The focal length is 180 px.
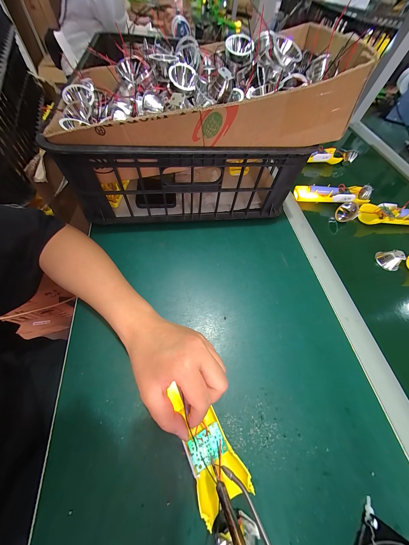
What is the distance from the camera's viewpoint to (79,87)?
0.279 meters

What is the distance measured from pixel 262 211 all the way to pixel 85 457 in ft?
1.456

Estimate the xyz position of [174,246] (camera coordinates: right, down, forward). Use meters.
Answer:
(-0.056, -0.048, 0.334)

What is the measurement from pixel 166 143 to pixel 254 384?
0.342m

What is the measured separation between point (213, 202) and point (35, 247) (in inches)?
11.81

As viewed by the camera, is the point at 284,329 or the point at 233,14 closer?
the point at 284,329

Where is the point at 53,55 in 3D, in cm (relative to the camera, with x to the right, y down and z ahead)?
(-74.0, -106.6, 89.1)

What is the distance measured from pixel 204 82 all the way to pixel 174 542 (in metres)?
0.542

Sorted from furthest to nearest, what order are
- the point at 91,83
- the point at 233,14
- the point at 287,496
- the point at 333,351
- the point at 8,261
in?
the point at 233,14 → the point at 91,83 → the point at 333,351 → the point at 8,261 → the point at 287,496

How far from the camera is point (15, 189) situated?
34.1 cm

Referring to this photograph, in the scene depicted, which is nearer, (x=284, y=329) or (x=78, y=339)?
(x=78, y=339)

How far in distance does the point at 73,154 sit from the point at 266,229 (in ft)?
1.092

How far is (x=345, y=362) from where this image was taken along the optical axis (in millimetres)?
259

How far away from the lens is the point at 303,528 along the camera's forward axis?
7.06 inches

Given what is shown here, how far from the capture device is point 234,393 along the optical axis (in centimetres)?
23.3

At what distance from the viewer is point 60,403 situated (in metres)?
0.213

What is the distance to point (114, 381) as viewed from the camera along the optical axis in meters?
0.228

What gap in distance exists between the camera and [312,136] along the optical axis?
263 mm

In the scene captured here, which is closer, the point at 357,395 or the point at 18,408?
the point at 357,395

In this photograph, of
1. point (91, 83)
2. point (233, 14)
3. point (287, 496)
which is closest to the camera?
point (287, 496)

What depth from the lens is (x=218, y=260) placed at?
328 millimetres

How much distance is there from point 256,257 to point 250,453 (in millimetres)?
271

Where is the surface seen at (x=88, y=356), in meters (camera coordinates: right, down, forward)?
(-0.153, 0.110, 0.239)
